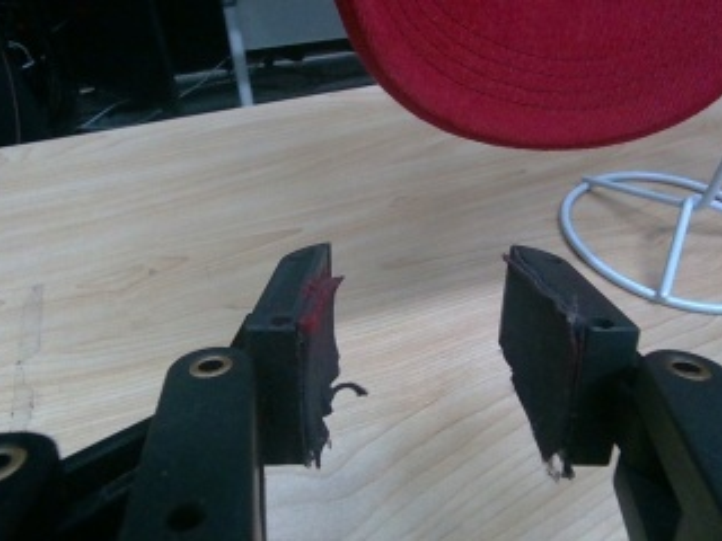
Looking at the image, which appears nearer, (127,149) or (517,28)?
(517,28)

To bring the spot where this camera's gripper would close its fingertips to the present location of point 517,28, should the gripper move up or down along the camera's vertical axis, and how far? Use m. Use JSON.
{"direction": "up", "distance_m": 0.079}

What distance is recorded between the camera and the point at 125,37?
145.0cm

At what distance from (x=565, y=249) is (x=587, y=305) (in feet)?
0.785

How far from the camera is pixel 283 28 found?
5.105 feet

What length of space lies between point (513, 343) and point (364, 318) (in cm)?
16.5

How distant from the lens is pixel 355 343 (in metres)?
0.248

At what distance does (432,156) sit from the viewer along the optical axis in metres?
0.382

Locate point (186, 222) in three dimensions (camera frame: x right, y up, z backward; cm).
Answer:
(-11.5, 3.2, -32.5)

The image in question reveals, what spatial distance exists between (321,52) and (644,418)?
2.224 metres

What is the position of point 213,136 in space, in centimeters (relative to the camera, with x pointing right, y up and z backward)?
(-12.3, 11.2, -41.2)

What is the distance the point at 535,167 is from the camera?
0.368 meters

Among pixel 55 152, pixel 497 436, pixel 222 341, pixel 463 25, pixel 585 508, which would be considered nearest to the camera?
pixel 463 25

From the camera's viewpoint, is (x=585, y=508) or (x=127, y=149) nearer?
(x=585, y=508)

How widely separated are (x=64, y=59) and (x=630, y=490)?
200.3cm

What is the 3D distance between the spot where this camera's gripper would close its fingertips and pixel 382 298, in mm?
159

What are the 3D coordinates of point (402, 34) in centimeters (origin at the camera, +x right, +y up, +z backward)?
(1.1, 6.1, -12.5)

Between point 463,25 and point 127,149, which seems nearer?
point 463,25

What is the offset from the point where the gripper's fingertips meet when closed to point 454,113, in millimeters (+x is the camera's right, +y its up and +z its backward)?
(14, 52, -24)

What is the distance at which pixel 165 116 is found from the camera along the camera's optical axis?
5.635ft

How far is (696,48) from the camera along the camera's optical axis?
152 millimetres

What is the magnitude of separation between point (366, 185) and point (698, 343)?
0.224 m

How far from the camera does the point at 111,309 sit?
0.269 metres

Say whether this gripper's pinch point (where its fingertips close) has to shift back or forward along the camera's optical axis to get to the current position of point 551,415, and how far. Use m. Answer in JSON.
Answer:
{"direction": "back", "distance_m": 0.032}

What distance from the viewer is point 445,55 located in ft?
0.440

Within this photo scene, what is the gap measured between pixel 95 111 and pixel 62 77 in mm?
165

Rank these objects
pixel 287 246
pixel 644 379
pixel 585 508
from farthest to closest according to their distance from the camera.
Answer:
pixel 287 246, pixel 585 508, pixel 644 379
